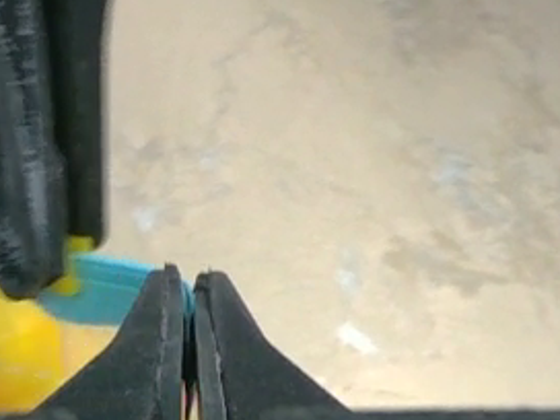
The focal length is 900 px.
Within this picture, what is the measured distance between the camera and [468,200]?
22.85 inches

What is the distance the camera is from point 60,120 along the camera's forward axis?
148mm

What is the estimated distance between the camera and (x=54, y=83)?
14.5 centimetres

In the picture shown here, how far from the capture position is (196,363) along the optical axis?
0.341 feet

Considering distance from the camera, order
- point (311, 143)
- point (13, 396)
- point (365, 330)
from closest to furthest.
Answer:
point (13, 396) < point (365, 330) < point (311, 143)

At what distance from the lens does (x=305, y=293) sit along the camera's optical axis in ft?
1.661

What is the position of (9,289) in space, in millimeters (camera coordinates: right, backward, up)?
(-47, -152, -13)

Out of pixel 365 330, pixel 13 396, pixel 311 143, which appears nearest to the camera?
pixel 13 396

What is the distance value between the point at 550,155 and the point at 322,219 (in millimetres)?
185

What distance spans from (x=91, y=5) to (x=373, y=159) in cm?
44.8

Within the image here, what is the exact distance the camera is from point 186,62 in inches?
23.50

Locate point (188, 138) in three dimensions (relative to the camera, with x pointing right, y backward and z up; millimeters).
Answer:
(-58, -555, 45)

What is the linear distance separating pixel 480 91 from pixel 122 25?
25.9 centimetres

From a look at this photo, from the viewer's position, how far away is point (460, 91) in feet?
2.114

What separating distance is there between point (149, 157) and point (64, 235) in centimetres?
39.1

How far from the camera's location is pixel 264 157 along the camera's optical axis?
1.838 ft

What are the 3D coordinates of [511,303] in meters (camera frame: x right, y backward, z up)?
(0.132, -0.538, -0.053)

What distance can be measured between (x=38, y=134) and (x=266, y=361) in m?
0.062

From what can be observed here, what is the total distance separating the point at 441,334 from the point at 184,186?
0.552 feet

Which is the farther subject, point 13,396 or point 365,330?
point 365,330

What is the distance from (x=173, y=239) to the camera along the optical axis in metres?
0.507
